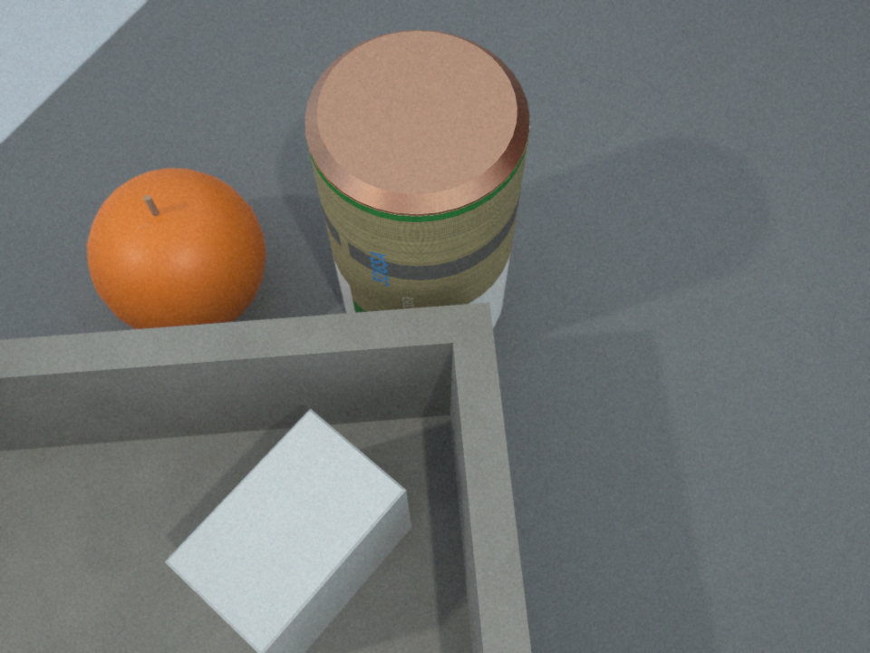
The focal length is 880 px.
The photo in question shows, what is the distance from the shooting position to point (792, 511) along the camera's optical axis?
328 mm

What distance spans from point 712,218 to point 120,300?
24.5 centimetres

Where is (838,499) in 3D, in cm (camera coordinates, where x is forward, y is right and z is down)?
(33.0, 15.2, 6.5)

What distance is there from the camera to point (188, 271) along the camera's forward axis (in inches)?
12.20

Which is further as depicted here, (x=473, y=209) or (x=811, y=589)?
(x=811, y=589)

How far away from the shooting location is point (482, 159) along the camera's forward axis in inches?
9.71

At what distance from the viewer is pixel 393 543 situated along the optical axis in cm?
31.3

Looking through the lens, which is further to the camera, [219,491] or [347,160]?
[219,491]

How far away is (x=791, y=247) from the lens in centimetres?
37.4

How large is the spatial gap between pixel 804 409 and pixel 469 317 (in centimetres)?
15.3

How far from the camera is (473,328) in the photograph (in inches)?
10.90

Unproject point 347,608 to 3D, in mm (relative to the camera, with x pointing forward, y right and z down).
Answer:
(312, -31, 100)

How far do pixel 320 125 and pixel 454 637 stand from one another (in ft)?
0.590

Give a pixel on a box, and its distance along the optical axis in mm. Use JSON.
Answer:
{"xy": [294, 539], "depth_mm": 263}

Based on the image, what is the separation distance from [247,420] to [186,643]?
80mm

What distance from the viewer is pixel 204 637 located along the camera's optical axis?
1.010 feet

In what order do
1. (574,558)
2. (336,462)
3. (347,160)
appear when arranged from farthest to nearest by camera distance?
(574,558) → (336,462) → (347,160)

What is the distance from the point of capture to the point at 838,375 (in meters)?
0.350
